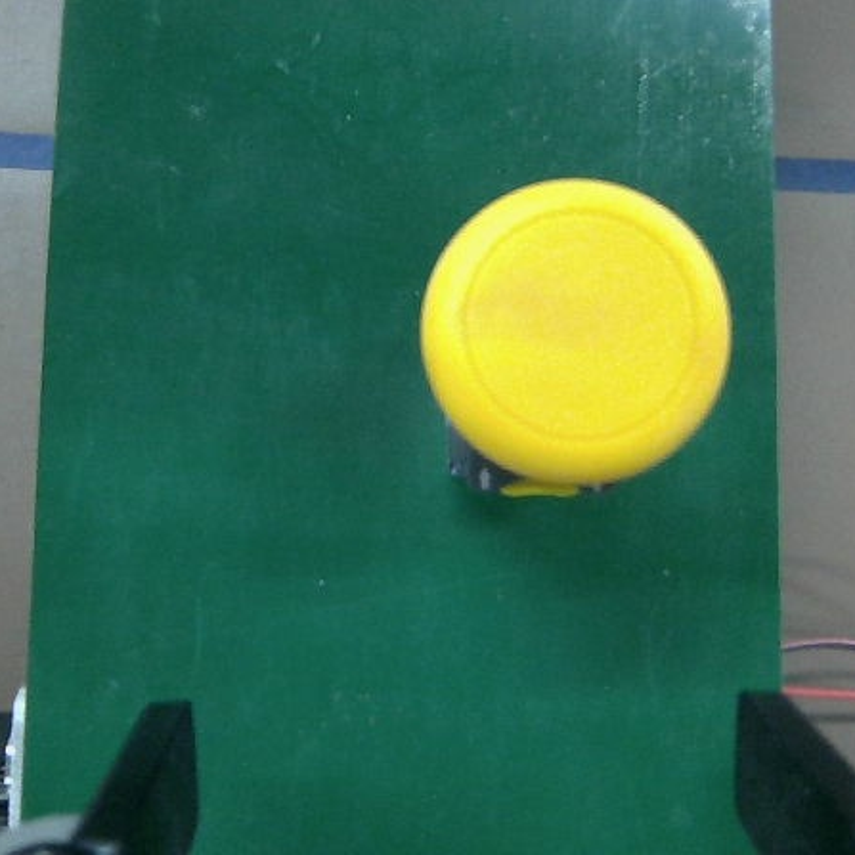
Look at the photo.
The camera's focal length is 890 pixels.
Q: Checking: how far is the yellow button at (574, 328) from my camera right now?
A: 12.8 centimetres.
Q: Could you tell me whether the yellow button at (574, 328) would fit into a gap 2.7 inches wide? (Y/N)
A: Y.
